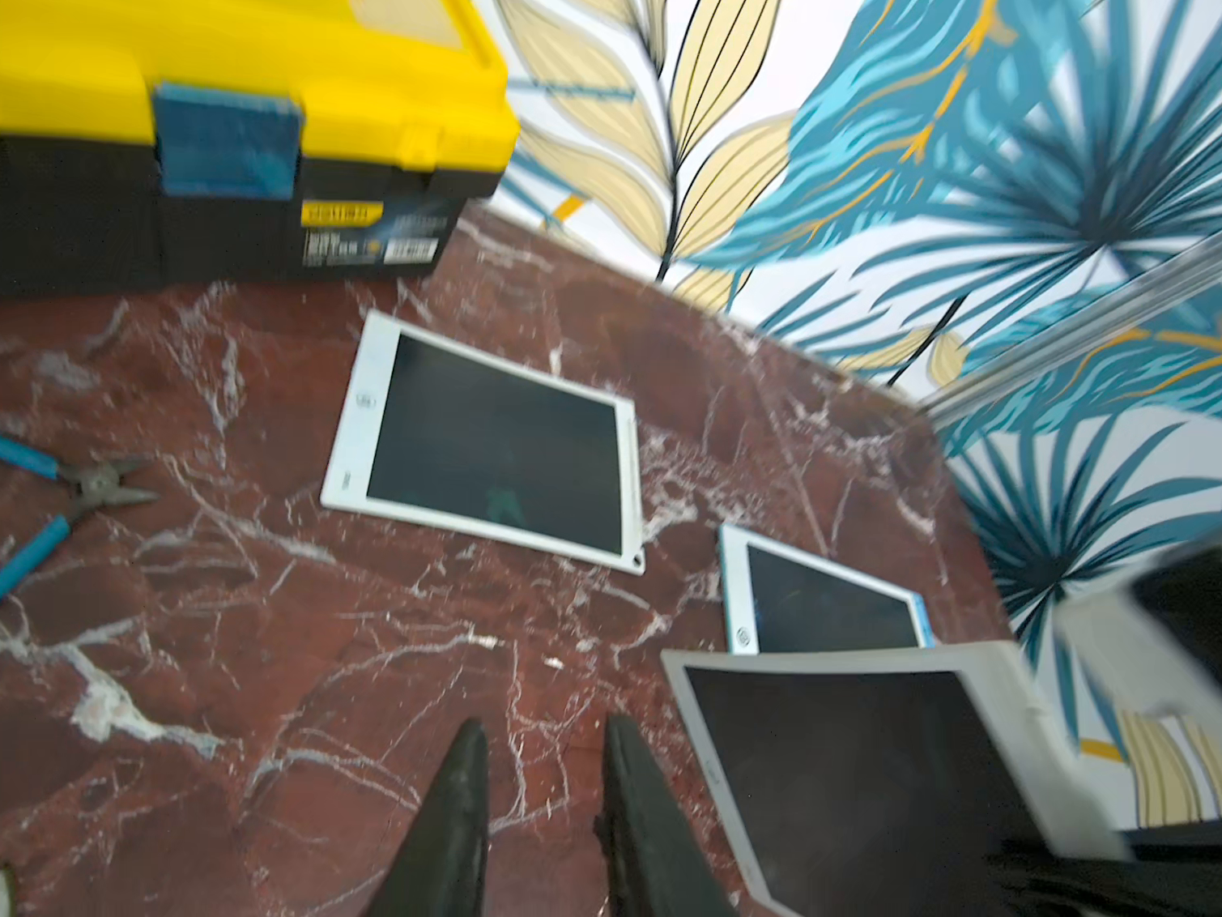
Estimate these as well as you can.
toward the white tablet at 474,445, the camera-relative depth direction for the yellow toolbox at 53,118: farther
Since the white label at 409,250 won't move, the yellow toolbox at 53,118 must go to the right in the image to meet it.
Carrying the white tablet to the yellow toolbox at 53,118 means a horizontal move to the left in the frame.
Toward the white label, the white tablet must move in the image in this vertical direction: up.
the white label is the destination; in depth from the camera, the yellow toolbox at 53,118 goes farther
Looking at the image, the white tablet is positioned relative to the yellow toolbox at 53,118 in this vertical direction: down.
